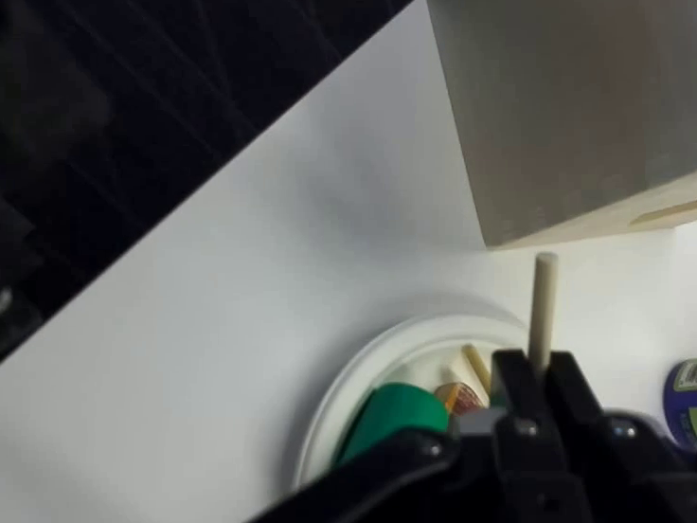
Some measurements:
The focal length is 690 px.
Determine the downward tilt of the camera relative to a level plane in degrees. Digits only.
58

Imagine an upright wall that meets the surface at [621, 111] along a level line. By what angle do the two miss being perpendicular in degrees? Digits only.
89

